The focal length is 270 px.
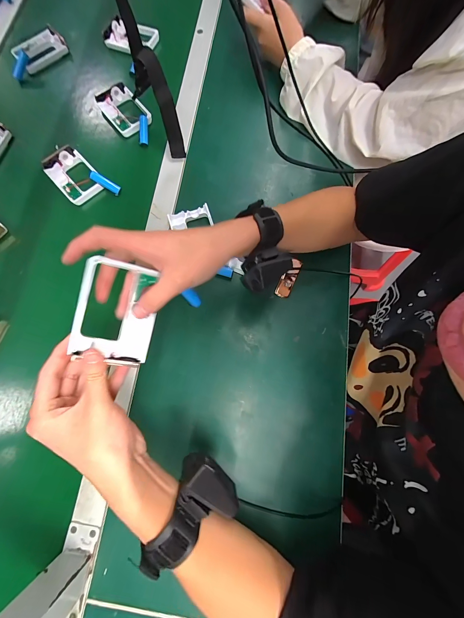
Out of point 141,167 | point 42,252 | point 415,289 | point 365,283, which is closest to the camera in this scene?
point 415,289

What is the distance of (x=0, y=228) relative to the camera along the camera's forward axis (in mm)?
446

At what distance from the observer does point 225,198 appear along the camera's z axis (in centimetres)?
47.6

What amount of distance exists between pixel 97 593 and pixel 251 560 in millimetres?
215

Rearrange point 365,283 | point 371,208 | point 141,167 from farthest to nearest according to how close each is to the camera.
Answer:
point 365,283
point 141,167
point 371,208

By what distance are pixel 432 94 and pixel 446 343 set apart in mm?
421

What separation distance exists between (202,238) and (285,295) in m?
0.20

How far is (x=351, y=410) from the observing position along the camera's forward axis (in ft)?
1.29

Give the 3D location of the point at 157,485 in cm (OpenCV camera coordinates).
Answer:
(-6.8, 16.0, 24.0)

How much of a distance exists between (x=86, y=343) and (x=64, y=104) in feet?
1.93

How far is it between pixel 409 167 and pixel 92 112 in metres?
0.57

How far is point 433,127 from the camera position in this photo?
0.36 metres

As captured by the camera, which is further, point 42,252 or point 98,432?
point 42,252

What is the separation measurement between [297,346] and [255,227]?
0.661ft

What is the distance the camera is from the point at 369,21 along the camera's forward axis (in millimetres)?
490

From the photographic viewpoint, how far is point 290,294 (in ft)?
1.33

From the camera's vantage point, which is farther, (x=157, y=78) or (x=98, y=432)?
(x=157, y=78)

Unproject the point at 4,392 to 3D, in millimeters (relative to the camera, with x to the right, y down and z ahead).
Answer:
(-333, 123, 388)

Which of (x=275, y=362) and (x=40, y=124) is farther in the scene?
(x=40, y=124)

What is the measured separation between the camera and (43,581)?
0.929 feet

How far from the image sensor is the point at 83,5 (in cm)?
92.9

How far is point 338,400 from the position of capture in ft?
1.24

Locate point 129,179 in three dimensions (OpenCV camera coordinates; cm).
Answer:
(-18.8, -23.7, 48.7)
